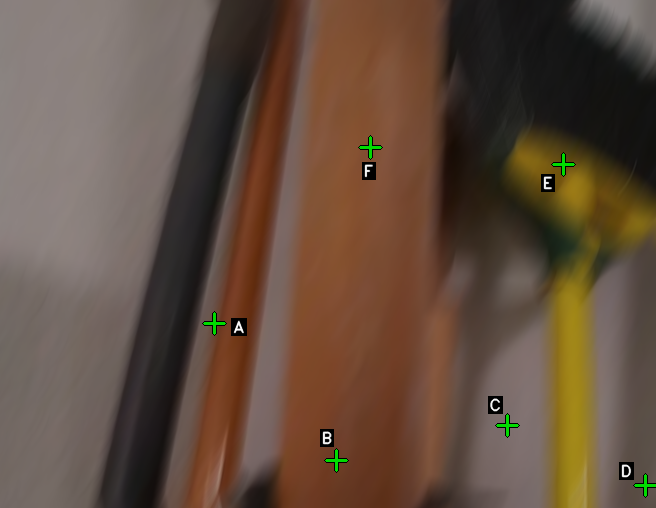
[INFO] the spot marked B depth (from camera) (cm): 10.6
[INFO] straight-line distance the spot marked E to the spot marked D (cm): 31.3
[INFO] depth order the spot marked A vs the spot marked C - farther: spot marked C
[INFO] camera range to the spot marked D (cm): 50.1
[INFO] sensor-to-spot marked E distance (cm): 39.4
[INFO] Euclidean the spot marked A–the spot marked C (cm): 25.0
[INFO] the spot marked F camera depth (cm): 11.7
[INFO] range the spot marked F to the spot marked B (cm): 5.8
